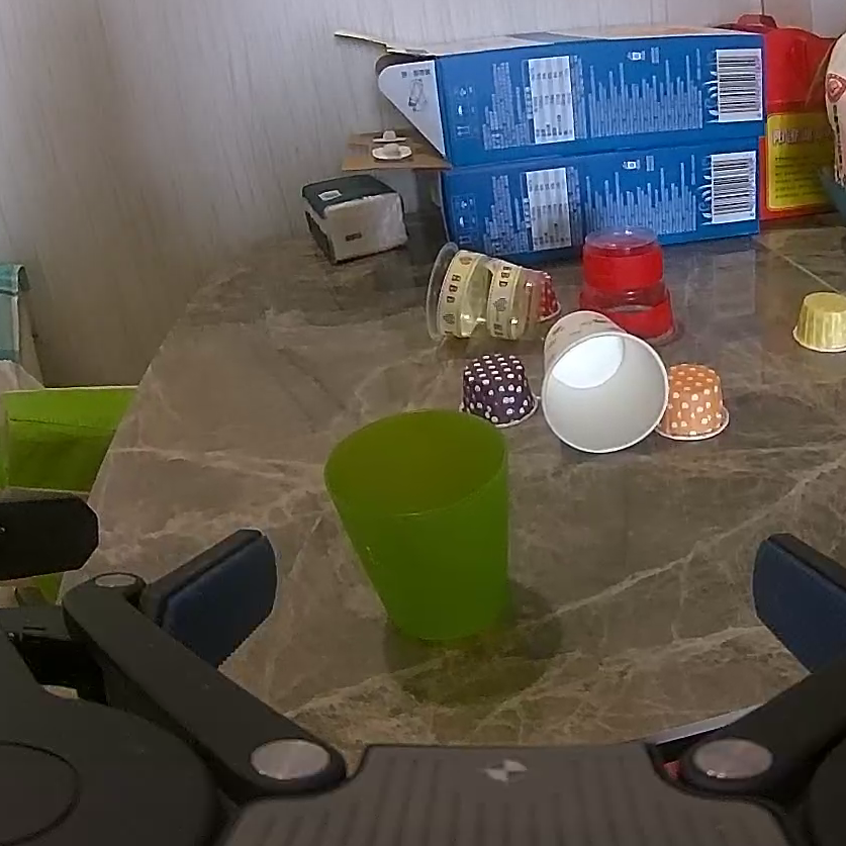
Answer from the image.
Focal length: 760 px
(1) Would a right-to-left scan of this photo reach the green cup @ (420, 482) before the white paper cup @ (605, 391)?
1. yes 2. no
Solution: 2
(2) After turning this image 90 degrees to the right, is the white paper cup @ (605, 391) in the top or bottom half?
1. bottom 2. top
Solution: 1
